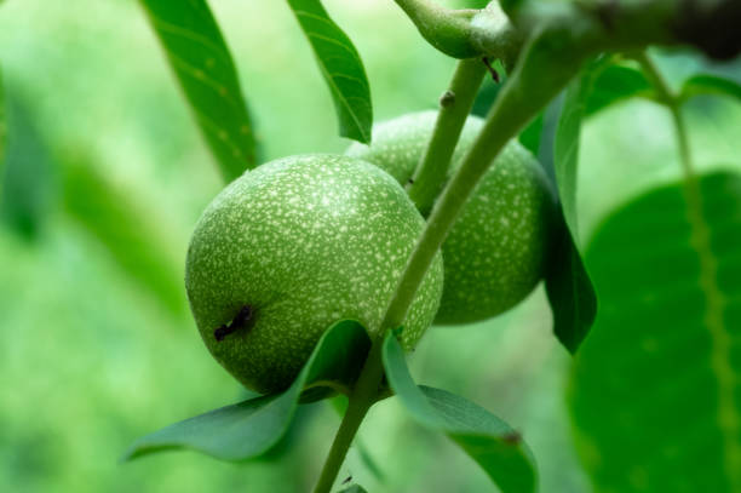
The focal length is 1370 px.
### Which has the larger depth value, the surface at (294, 342) or the green leaf at (566, 228)?
The green leaf at (566, 228)

### Tell me the distance from the viewpoint to the green walnut at (302, 263).
237mm

### Estimate how far from the lens the blurred leaf in background at (125, 229) is.
474mm

### Check whether the surface at (293, 324) lies at a greater depth than the surface at (228, 124).
No

### How far away from the viewer does the surface at (642, 389) sit?
344mm

